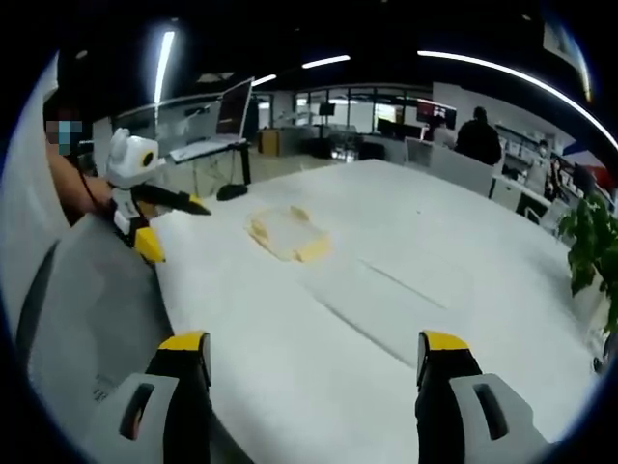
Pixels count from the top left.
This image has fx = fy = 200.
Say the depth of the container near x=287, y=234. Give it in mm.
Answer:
400 millimeters
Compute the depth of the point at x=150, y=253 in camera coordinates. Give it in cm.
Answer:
18.4 centimeters
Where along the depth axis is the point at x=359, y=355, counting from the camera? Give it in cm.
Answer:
19.7 centimeters
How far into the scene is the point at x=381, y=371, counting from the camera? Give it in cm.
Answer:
17.7 centimeters
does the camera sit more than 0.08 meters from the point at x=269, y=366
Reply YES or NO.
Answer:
YES
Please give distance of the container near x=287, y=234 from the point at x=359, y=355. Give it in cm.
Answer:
26.5 centimeters
